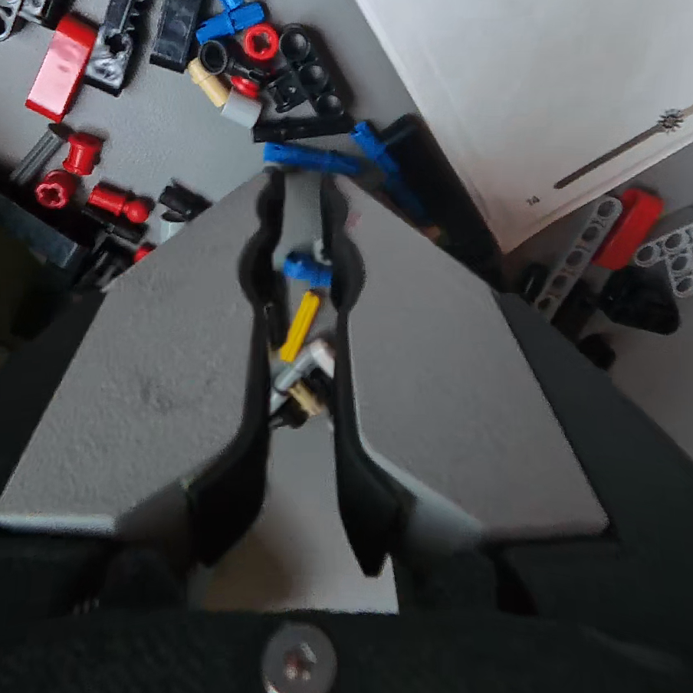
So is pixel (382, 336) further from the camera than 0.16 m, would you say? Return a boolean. false
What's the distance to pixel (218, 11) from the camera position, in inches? ~5 in
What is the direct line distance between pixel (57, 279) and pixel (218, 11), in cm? ~8 cm
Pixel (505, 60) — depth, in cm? ~14 cm
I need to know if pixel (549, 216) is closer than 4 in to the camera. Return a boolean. false
